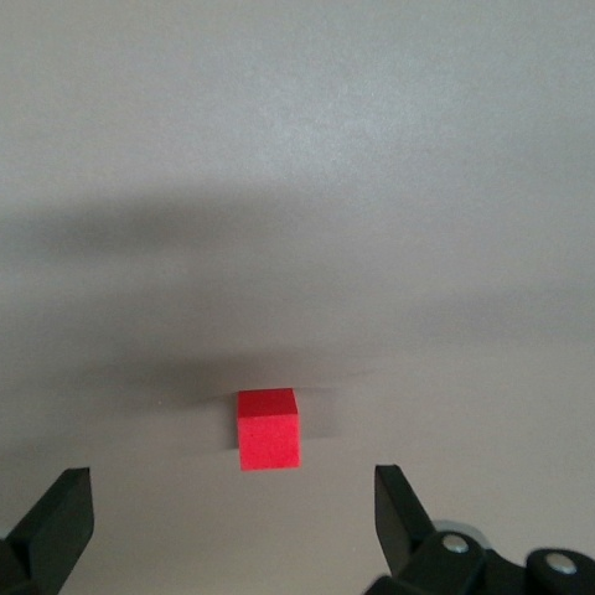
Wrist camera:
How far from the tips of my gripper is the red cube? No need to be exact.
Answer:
Around 4 in
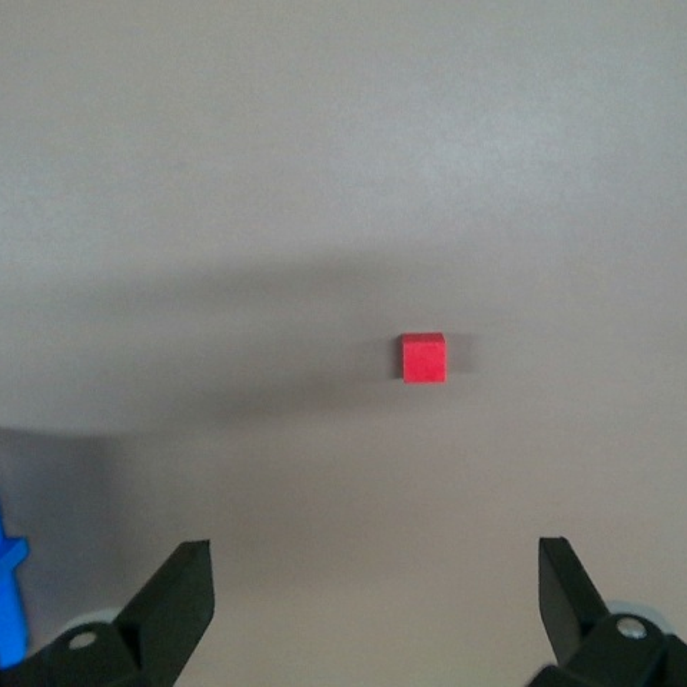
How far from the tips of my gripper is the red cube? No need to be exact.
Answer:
Around 12 in
